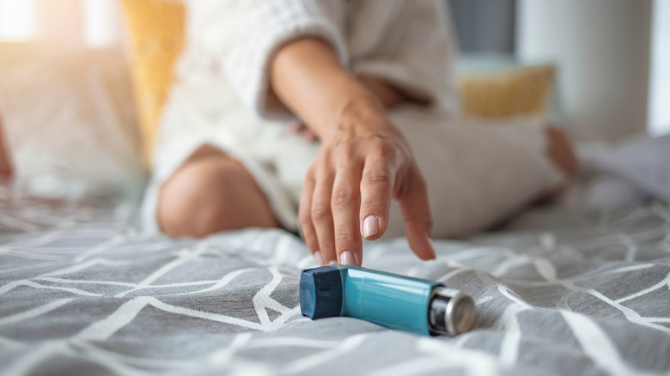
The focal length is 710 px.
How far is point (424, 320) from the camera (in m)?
0.321
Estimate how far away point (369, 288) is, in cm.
33.8
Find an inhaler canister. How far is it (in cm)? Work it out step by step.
Position in the image: (386, 300)
Opposite edges: (300, 286), (475, 313)
Apparent size = √((475 - 300)² + (313 - 286)²) = 177 px
Actual size ≈ 8.3 cm
Depth = focal length · actual size / apparent size = 710 · 8.3 / 177 = 33.3 cm
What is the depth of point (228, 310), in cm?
35.4
